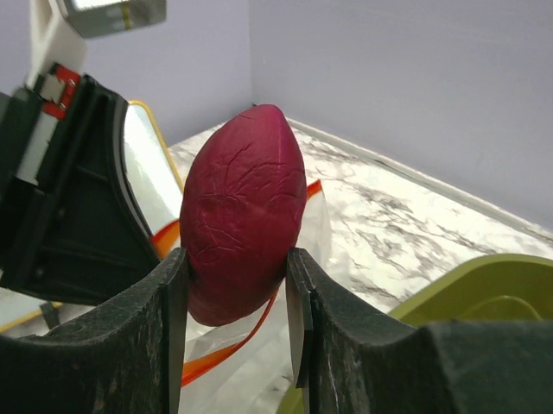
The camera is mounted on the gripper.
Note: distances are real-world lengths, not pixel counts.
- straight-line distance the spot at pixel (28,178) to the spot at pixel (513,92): 583 mm
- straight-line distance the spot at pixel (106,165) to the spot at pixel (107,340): 117 mm
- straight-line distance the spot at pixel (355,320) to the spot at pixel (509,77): 564 mm
